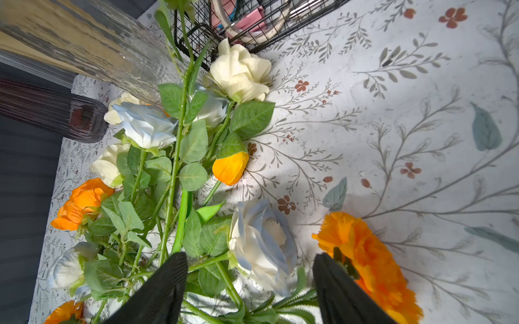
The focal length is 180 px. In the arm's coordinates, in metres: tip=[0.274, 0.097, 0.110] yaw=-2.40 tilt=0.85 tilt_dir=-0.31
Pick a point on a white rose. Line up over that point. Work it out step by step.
White rose: at (260, 238)
Going straight down, the gripper lands at: (303, 236)
Gap right in the image ~ -0.022 m
Gap up in the image ~ 0.003 m
Image right, in the arm's axes = (cos(yaw), sin(yaw)) = (cos(-2.40), sin(-2.40)) = (-0.737, -0.675)
Image up, in the arm's axes = (-sin(yaw), cos(yaw)) = (0.675, -0.737)
Move = gap right * image right + gap up * image up = -0.022 * (-0.737, -0.675) + 0.003 * (0.675, -0.737) = (0.018, 0.013) m
Target = tip + move = (0.274, 0.097) + (0.018, 0.013) = (0.292, 0.110) m
Length of the move = sqrt(0.018**2 + 0.013**2) = 0.022 m
Lined up already (within 0.02 m)? 0.022 >= 0.02, so no
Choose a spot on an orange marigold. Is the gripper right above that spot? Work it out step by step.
Orange marigold: at (365, 253)
Going straight down, the gripper lands at: (303, 236)
Gap right in the image ~ 0.051 m
Gap up in the image ~ -0.001 m
Image right, in the arm's axes = (cos(yaw), sin(yaw)) = (cos(-2.40), sin(-2.40)) = (-0.737, -0.675)
Image up, in the arm's axes = (-sin(yaw), cos(yaw)) = (0.675, -0.737)
Move = gap right * image right + gap up * image up = 0.051 * (-0.737, -0.675) + (-0.001) * (0.675, -0.737) = (-0.038, -0.034) m
Target = tip + move = (0.274, 0.097) + (-0.038, -0.034) = (0.236, 0.063) m
Length of the move = sqrt((-0.038)**2 + (-0.034)**2) = 0.051 m
Lined up (within 0.02 m)? 0.051 >= 0.02, so no
